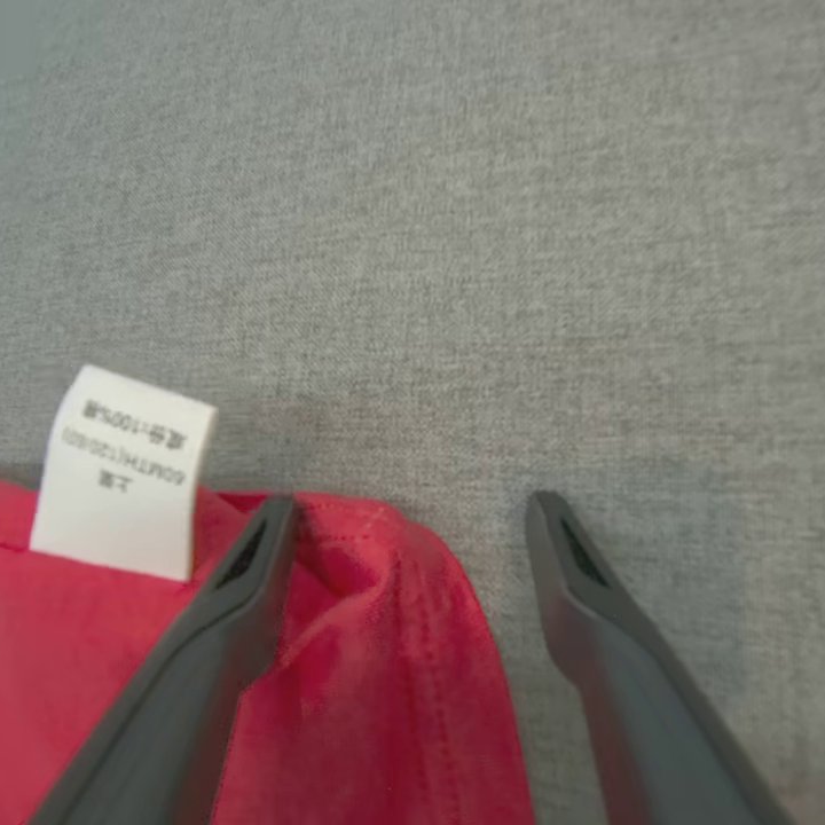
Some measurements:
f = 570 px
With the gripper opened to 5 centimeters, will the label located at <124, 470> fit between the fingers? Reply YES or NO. YES
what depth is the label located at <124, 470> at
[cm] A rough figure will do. 8
